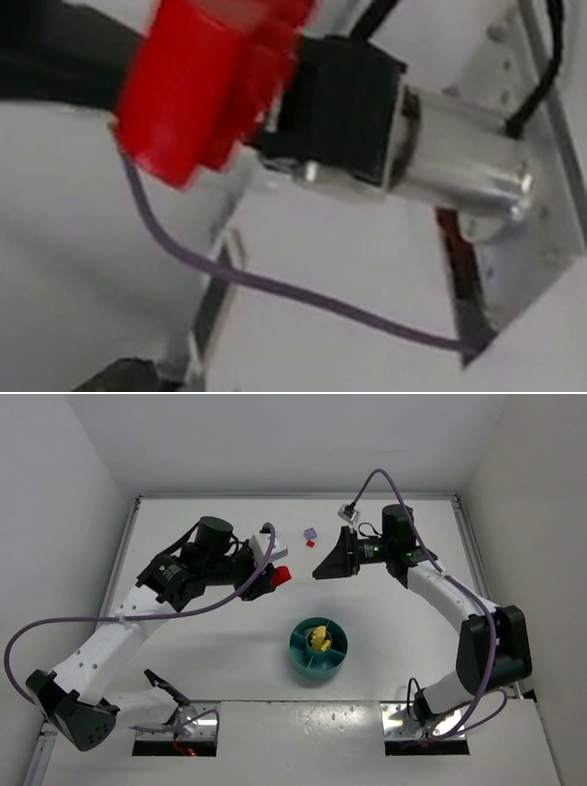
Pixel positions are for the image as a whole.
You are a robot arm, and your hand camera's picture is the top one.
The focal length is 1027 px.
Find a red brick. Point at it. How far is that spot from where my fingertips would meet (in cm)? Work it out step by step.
Where the fingertips would meet: at (387, 376), depth ~ 14.9 cm
Red brick: at (211, 61), depth ~ 17.2 cm
Forward = object depth - fingertip depth = 17.2 - 14.9 = 2.3 cm
Right of the fingertips ~ -3.0 cm
Down from the fingertips ~ -5.0 cm
Straight-line distance = sqrt(forward**2 + right**2 + down**2) = sqrt(2.3**2 + (-3.0)**2 + (-5.0)**2) = 6.3 cm
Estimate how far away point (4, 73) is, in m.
0.21
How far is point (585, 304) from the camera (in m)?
0.54
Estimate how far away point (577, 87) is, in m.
0.59
